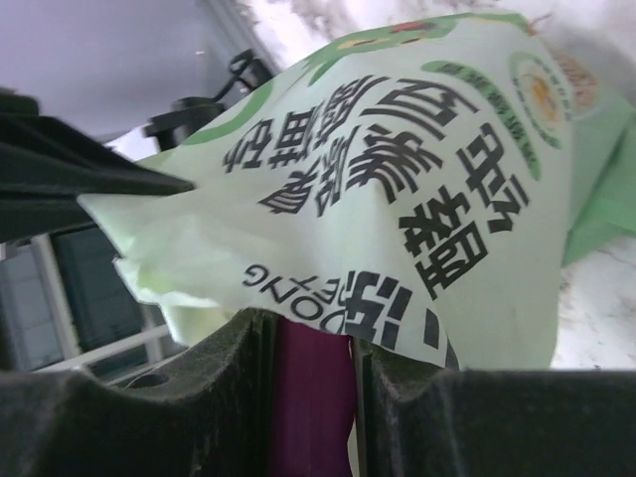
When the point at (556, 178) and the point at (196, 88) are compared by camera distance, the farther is the point at (196, 88).
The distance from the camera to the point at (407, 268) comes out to 10.5 cm.
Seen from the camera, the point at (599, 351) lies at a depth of 25.2 cm.
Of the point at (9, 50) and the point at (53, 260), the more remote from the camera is the point at (53, 260).
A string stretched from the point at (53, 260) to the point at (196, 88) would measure 175.8 cm.
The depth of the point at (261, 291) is 11.5 cm.
